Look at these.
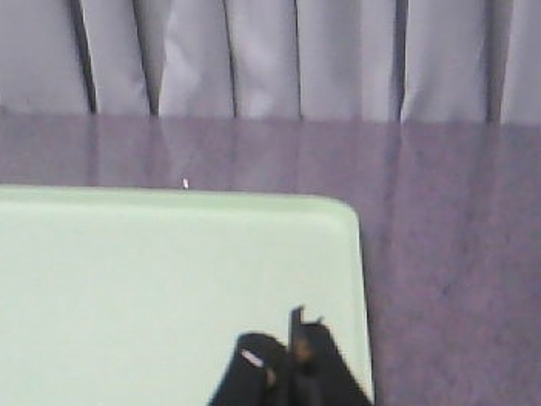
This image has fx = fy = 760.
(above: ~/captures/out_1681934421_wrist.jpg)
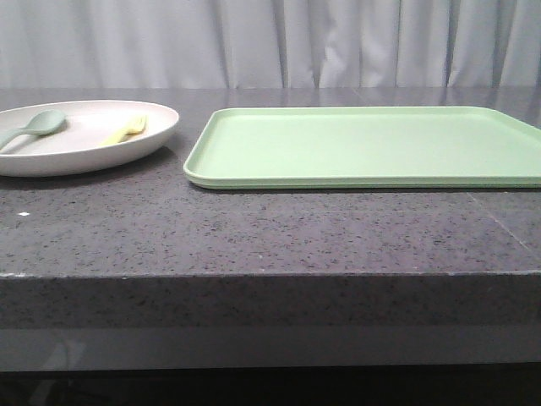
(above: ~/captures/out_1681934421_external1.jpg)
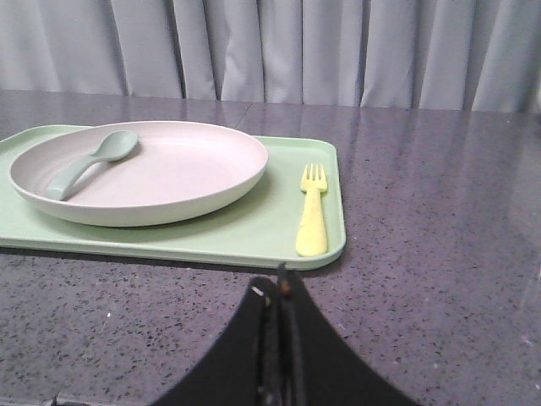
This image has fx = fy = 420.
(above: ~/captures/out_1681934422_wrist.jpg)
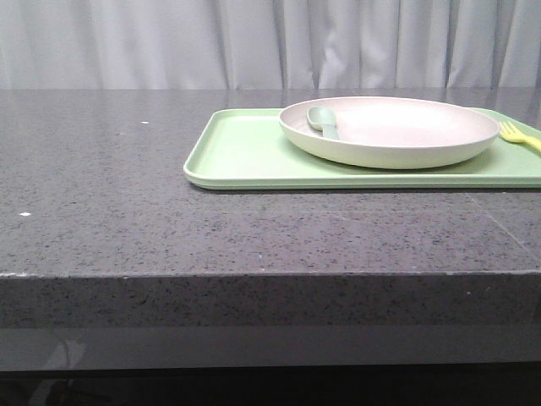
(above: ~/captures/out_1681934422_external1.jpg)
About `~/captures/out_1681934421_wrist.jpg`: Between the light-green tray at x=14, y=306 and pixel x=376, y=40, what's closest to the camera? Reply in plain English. Should be the light-green tray at x=14, y=306.
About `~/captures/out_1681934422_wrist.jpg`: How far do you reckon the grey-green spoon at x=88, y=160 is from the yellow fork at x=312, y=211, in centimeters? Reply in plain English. approx 22.1 cm
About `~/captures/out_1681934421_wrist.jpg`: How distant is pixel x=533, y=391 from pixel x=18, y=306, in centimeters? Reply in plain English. They're about 26.6 cm apart.
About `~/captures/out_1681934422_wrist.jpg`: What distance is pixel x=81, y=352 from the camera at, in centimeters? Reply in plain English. Around 21.5 cm.
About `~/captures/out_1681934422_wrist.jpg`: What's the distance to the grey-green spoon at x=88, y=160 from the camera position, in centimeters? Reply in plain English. The grey-green spoon at x=88, y=160 sits about 40.2 cm away.
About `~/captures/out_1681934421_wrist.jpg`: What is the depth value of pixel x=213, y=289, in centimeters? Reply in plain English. Depth: 43.2 cm.
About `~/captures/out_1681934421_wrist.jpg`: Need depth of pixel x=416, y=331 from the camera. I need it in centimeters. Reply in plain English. Approximately 39.8 cm.
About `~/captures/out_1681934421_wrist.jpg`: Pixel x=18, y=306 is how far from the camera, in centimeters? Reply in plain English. Around 41.4 cm.
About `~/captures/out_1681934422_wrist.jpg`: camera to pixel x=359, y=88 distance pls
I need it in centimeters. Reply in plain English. 72.1 cm.
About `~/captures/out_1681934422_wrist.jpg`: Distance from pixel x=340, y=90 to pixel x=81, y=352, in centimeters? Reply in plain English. Around 61.7 cm, point to point.
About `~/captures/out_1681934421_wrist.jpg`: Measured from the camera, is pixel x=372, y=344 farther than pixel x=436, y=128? no
